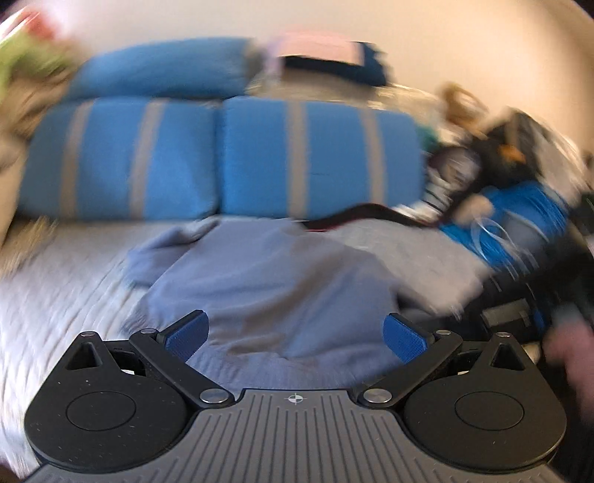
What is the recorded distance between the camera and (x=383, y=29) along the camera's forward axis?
84.7cm

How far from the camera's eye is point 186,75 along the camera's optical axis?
0.648 m

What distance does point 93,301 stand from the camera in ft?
1.033

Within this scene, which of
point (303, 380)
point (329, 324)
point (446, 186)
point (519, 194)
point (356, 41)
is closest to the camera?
point (303, 380)

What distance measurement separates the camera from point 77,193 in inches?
21.03

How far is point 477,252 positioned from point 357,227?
326mm

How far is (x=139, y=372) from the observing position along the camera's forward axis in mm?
80

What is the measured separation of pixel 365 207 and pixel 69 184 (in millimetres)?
784

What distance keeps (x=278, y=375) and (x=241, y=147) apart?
0.575 metres

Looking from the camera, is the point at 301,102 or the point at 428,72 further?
the point at 428,72

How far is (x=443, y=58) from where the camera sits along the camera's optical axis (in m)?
0.918

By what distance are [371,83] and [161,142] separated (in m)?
0.646

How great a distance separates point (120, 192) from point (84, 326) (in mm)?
428

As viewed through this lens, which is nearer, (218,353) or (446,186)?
(218,353)

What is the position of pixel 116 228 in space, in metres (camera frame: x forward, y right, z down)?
(0.583, -0.442, -0.056)

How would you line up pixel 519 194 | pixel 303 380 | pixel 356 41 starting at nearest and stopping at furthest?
pixel 303 380 < pixel 519 194 < pixel 356 41

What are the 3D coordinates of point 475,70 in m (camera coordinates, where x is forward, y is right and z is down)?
(0.952, 0.917, -0.919)

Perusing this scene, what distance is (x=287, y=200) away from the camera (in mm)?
689

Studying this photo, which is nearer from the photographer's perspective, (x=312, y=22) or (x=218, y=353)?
(x=218, y=353)

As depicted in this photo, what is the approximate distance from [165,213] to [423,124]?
0.906 metres

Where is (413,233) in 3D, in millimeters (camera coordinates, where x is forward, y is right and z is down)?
(689, 313, -47)

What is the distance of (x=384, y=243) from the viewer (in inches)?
23.94

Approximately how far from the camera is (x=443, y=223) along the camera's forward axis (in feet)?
2.297
